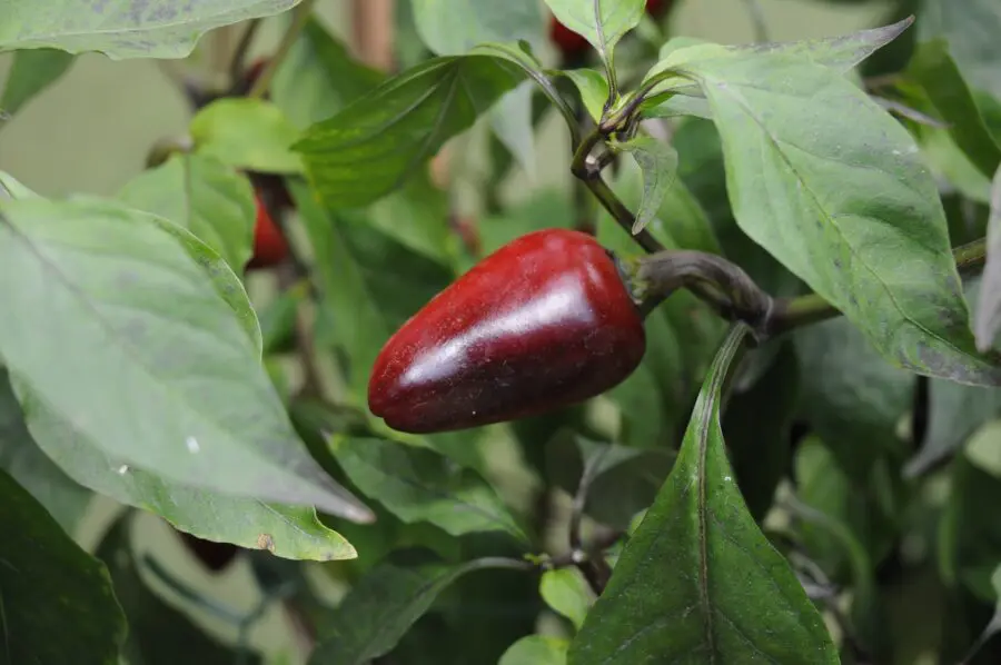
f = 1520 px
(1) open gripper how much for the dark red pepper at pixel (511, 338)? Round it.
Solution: 0.02 meters.
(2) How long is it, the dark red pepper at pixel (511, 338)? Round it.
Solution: 0.04 meters.
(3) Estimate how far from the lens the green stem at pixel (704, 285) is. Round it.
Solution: 0.22 meters.
